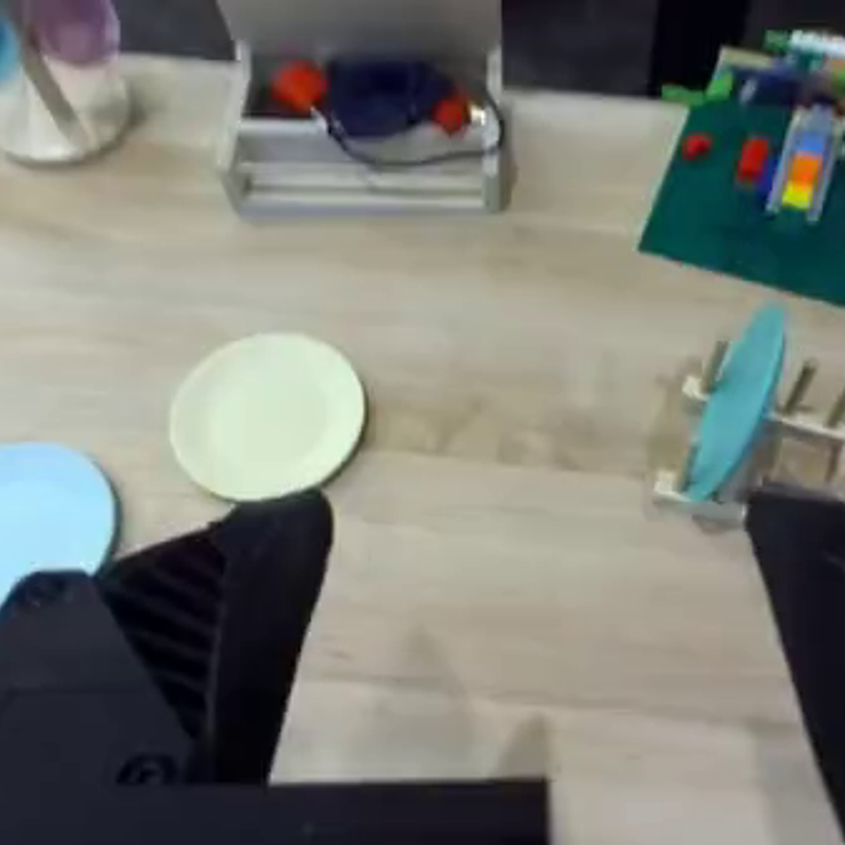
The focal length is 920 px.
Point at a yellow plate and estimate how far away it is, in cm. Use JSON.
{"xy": [267, 409], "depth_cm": 55.1}
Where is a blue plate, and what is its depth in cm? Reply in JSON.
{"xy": [11, 517], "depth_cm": 51.8}
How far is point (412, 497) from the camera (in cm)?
53.0
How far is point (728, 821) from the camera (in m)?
0.453
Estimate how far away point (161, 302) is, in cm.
59.4
